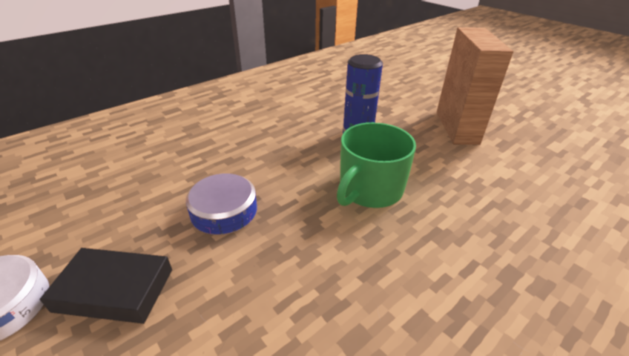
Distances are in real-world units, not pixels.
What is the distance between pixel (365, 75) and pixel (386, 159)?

13 centimeters.

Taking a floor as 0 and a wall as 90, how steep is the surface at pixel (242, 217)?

90 degrees.

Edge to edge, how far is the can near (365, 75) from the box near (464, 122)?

13 centimeters.

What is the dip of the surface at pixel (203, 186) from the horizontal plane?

0 degrees.

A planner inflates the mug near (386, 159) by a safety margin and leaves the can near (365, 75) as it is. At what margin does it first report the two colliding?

6 centimeters.

